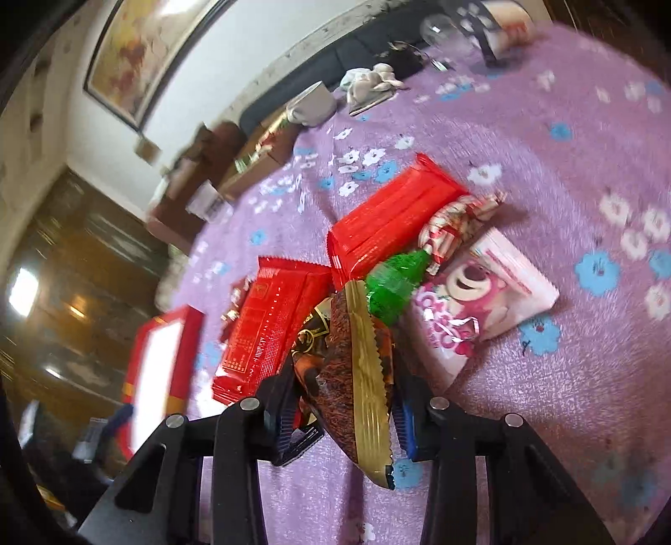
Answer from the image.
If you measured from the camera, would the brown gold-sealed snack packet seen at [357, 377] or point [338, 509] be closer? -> the brown gold-sealed snack packet seen at [357, 377]
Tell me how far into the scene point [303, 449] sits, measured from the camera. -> 5.5 in
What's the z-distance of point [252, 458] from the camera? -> 2.3 in
